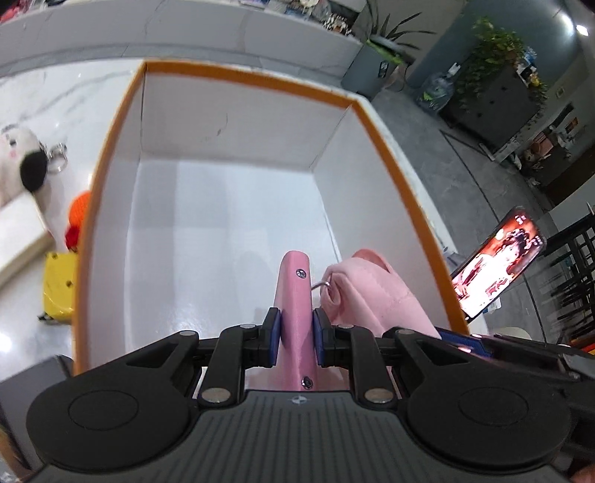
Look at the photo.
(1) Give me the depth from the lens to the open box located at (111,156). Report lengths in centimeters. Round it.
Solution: 13 centimeters or so.
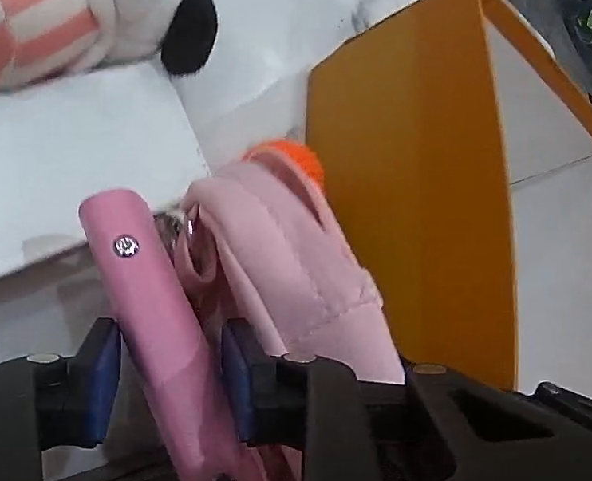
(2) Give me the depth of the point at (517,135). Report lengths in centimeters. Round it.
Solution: 37 centimeters or so.
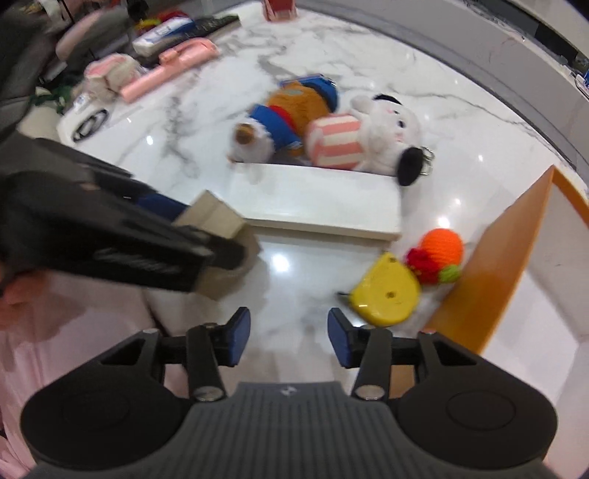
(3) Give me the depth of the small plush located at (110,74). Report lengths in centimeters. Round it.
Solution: 30 centimeters or so.
